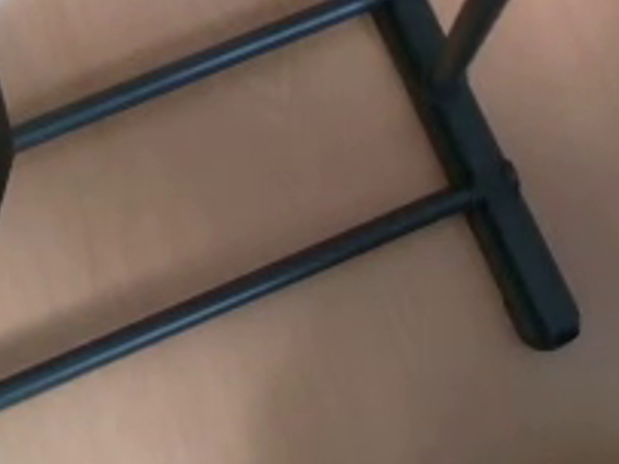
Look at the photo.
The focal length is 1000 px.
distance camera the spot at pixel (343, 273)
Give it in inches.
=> 28.8 in
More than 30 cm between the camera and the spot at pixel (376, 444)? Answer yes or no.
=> yes
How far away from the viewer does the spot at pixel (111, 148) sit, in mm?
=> 741 mm
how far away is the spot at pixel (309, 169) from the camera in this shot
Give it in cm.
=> 74.2 cm
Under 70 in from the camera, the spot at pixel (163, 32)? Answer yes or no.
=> yes
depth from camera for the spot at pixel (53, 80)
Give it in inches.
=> 29.5 in
